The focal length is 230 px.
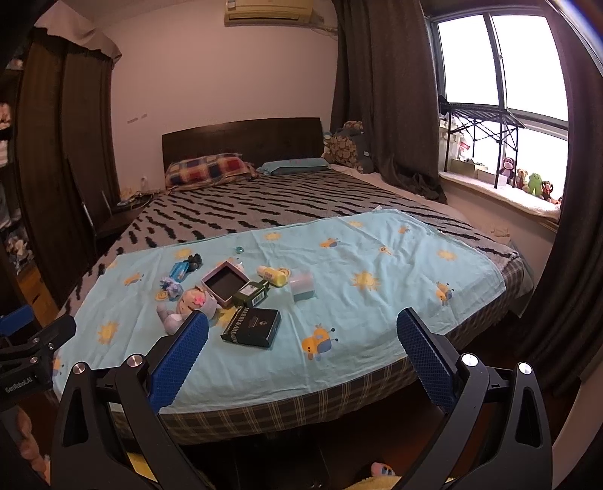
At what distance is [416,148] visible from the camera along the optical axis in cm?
122.3

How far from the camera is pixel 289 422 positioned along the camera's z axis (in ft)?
1.064

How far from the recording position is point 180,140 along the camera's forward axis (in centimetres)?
171.2

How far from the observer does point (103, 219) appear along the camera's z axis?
1298 millimetres

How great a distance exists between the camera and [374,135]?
1.578 metres

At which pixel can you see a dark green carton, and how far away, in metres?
(251, 294), 0.442 metres

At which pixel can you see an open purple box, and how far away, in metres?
(225, 283), 0.480 metres

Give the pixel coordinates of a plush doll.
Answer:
[189,303]

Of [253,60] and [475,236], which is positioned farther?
[253,60]

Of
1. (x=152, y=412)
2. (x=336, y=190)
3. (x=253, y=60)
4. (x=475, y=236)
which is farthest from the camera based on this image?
(x=253, y=60)

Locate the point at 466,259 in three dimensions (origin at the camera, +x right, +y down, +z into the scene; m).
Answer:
(0.464, 0.029, 0.535)

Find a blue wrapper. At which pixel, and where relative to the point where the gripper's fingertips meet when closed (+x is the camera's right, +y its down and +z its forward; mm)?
(179, 270), offset (-308, 17, 400)

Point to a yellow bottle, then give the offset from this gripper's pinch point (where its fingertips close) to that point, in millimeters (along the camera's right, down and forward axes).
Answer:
[272, 275], offset (-62, 22, 368)

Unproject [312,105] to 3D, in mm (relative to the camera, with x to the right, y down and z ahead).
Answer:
(118, -1409, 1974)

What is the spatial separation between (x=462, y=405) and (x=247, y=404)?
33.7 centimetres

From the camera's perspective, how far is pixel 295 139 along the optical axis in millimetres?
2021

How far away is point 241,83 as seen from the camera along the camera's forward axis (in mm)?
1698

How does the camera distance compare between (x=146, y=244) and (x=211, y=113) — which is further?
(x=211, y=113)

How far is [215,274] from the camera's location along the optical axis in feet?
1.603

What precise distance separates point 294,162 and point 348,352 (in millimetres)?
1719

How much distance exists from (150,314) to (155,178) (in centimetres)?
189.2

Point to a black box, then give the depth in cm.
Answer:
(251,326), 36.2 cm

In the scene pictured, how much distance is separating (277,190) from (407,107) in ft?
3.284
